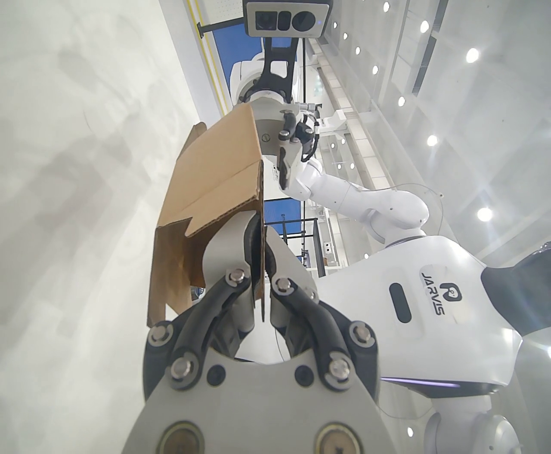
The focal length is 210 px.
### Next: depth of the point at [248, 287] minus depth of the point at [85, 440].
about -7.6 cm

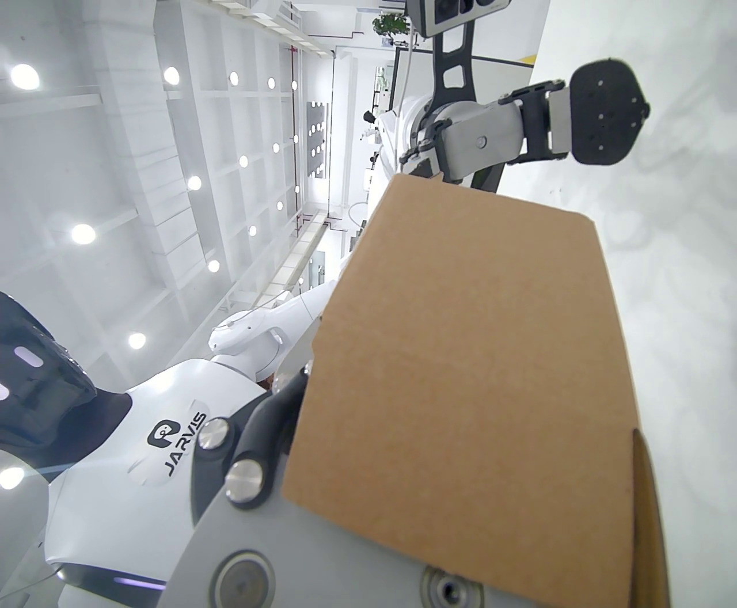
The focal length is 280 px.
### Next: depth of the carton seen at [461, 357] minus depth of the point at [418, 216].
about -2.8 cm

